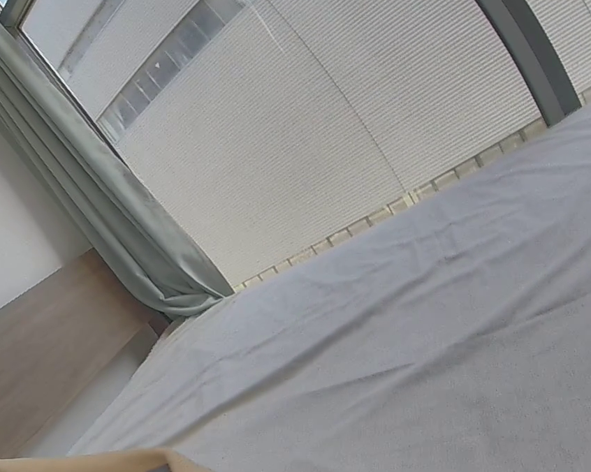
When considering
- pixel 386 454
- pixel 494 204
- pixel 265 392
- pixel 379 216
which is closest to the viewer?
pixel 386 454

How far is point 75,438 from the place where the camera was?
0.93 meters

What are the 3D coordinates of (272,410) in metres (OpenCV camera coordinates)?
(-0.028, 0.291, 0.576)

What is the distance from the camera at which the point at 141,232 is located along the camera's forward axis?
1.31m

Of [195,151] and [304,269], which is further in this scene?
[195,151]

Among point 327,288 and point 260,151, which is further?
point 260,151

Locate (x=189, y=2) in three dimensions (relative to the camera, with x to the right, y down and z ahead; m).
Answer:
(-0.321, -0.843, 1.152)

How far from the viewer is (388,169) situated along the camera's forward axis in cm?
125.2

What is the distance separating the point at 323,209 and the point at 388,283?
59.9 centimetres

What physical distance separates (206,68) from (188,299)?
87.7 centimetres

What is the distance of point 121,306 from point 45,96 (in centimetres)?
91.5

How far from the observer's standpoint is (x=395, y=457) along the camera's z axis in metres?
0.37

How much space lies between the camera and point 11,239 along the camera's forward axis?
1090 millimetres

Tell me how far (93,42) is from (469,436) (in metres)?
1.66

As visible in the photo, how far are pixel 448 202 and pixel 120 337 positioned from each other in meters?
1.18

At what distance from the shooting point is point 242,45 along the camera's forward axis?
3.894ft

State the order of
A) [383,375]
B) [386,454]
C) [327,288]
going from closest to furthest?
1. [386,454]
2. [383,375]
3. [327,288]

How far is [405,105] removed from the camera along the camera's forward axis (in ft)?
3.87

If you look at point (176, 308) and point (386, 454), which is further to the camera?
point (176, 308)

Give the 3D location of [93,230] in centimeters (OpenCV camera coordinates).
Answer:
(-78.1, -3.6, 127.6)

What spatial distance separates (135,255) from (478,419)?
4.129ft

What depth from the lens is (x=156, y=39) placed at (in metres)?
1.21

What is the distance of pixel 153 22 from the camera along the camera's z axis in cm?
118.8
